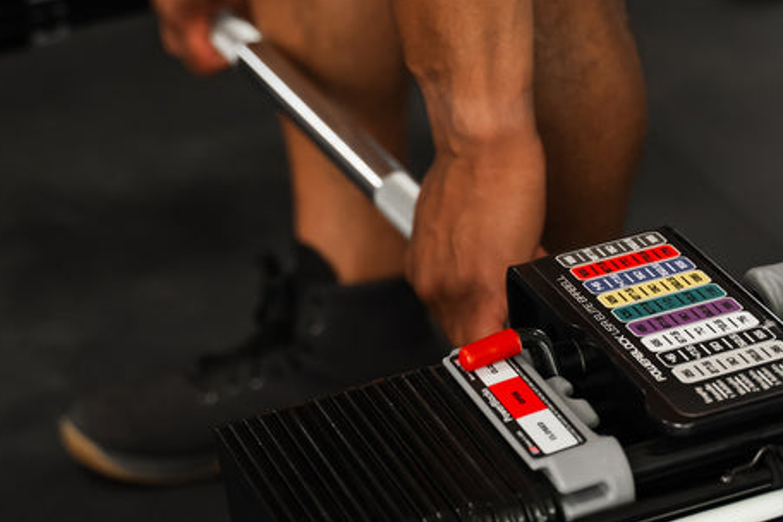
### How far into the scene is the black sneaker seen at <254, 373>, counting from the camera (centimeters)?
185 centimeters.

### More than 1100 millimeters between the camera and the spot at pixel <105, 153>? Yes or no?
Yes.

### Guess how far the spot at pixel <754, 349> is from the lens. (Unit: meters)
1.31 meters.

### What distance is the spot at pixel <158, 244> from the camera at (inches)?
85 inches.

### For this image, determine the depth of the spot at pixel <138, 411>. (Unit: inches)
74 inches.

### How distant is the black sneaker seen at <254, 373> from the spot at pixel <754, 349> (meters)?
0.61 meters.

